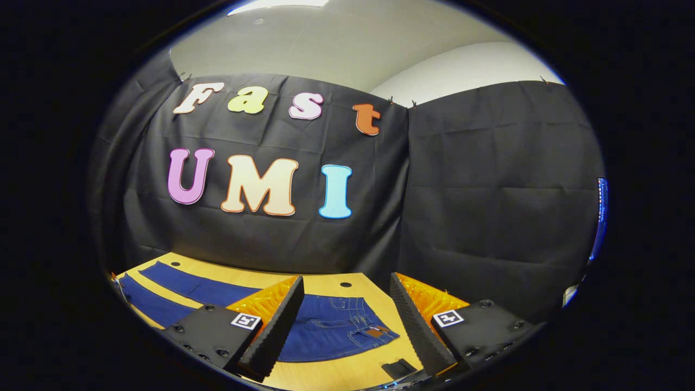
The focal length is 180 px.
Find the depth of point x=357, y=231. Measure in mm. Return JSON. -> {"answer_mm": 870}
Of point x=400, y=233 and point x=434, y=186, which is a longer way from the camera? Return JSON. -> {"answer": "point x=400, y=233"}
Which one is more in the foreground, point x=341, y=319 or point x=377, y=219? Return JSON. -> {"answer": "point x=341, y=319"}
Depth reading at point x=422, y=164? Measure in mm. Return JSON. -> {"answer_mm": 942}
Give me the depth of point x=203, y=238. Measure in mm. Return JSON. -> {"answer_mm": 546}
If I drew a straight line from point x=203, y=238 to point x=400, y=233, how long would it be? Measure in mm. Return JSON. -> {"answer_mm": 1078}
